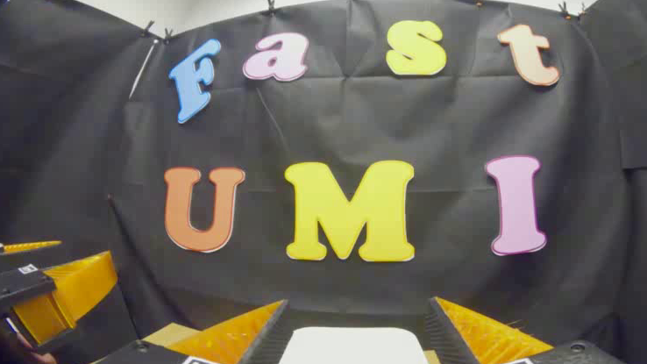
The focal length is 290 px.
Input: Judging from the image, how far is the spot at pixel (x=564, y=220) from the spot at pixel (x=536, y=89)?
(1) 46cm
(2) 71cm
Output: 1
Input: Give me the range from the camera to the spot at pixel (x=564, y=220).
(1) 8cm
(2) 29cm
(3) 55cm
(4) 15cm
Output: 3
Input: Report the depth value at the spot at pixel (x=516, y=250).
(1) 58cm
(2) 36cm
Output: 1
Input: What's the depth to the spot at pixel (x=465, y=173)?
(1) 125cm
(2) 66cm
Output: 2
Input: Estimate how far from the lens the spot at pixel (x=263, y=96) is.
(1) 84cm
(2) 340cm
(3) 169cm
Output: 1
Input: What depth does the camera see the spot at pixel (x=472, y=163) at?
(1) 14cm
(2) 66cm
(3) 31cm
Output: 2
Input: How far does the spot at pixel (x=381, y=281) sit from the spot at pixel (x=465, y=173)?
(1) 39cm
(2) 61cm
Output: 1
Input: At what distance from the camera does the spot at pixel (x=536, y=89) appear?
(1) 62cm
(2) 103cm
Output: 1
